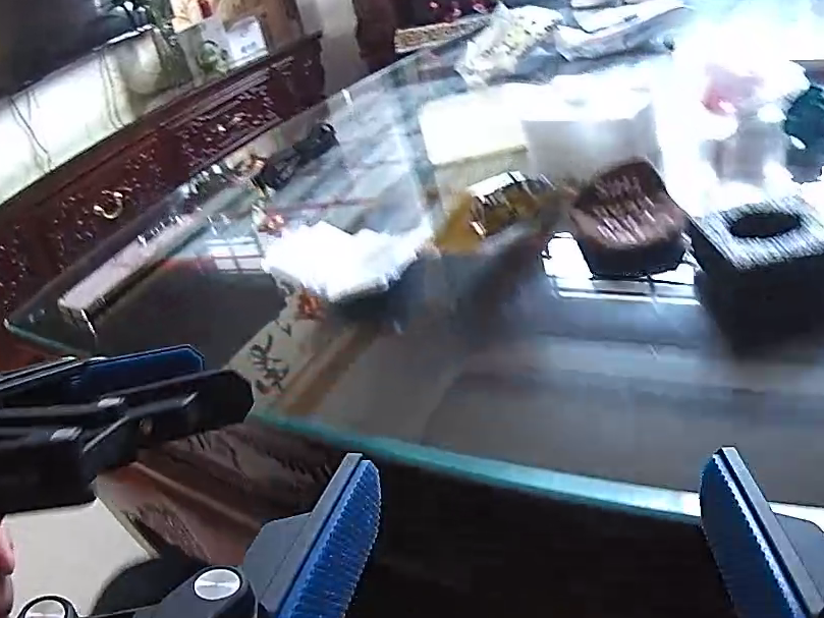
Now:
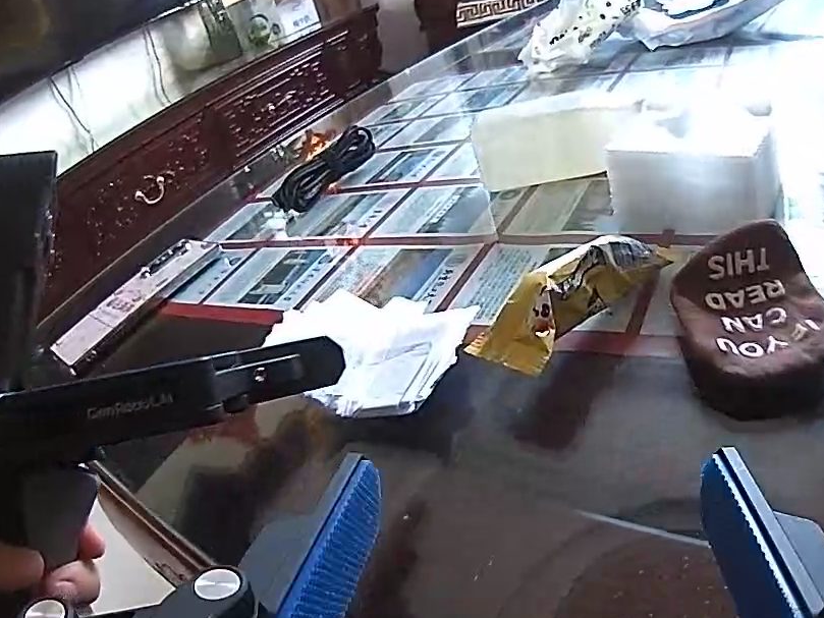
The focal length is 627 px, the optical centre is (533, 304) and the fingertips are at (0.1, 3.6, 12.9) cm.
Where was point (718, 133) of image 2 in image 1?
[609, 106]
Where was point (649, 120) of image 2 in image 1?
[557, 100]
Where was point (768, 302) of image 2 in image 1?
[638, 210]
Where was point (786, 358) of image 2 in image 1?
[648, 237]
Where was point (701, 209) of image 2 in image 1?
[594, 161]
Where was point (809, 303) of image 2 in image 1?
[670, 210]
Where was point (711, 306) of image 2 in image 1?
[596, 213]
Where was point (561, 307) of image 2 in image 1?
[489, 215]
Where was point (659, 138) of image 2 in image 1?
[563, 111]
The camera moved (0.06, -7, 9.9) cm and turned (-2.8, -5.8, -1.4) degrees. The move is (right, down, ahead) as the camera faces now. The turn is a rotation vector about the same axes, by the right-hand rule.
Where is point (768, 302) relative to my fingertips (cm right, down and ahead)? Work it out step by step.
Match in image 1: (638, 210)
Lens distortion: small
With the camera's turn undone = (638, 210) rotated by (2.8, 5.8, 1.4) degrees = (709, 179)
Disparity in y = 179 - 302 = -123 px
Pixels from centre = 179 - 304 = -125 px
Depth = (focal length * move down - pixels from centre * move ahead) / disparity = (627 * (-7) - (-125) * 9.9) / (-123) = (-4389 - (-1237.5)) / (-123) = -3151.5 / (-123) = 25.6 cm
Right of the camera ≈ 10.1 cm
Down from the camera ≈ -0.1 cm
From the fingertips = (right, down, depth) - fingertips = (10.1, -0.1, 25.6) - (0.1, 3.6, 12.9) = (10.0, -3.7, 12.7) cm
Between the fingers? no
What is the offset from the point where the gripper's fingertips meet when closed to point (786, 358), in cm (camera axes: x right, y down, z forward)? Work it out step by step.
Match in image 1: (648, 237)
Lens distortion: small
With the camera's turn undone = (648, 237) rotated by (2.8, 5.8, 1.4) degrees = (718, 207)
Disparity in y = 207 - 358 = -151 px
Pixels from centre = 207 - 304 = -97 px
Depth = (focal length * move down - pixels from centre * move ahead) / disparity = (627 * (-7) - (-97) * 9.9) / (-151) = (-4389 - (-960.3)) / (-151) = -3428.7 / (-151) = 22.7 cm
Right of the camera ≈ 9.8 cm
Down from the camera ≈ 2.1 cm
From the fingertips = (right, down, depth) - fingertips = (9.8, 2.1, 22.7) - (0.1, 3.6, 12.9) = (9.7, -1.5, 9.8) cm
Between the fingers? no
